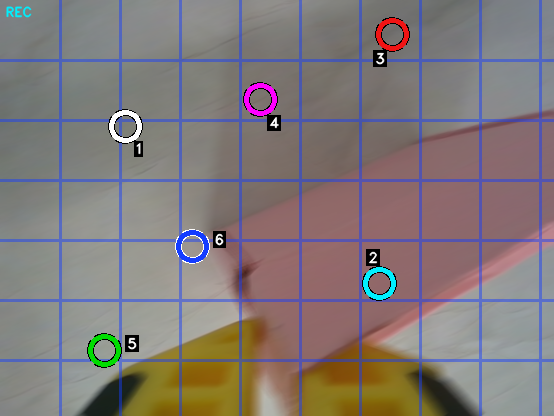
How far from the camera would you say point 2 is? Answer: 0.084m
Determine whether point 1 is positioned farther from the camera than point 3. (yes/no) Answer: no
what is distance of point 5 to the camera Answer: 0.182m
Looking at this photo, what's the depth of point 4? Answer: 0.197m
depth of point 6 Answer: 0.192m
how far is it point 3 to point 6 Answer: 0.183m
